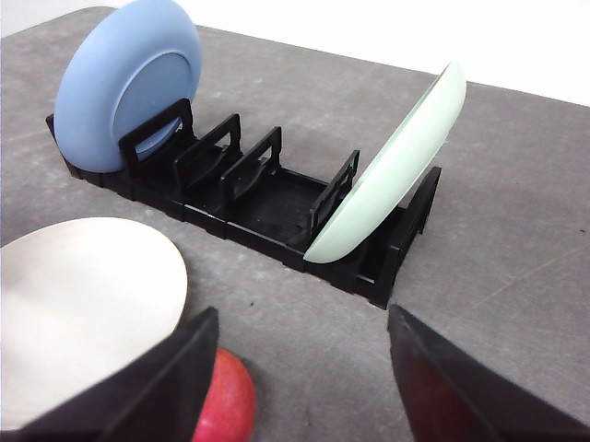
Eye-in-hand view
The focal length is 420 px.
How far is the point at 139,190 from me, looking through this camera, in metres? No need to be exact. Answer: 0.45 metres
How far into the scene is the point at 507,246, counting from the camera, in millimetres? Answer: 419 millimetres
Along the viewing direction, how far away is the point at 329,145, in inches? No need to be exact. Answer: 21 inches
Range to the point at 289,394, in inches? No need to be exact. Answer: 12 inches
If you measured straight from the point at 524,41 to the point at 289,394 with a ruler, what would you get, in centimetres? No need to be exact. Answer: 59 centimetres
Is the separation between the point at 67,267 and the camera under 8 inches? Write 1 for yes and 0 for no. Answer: 0
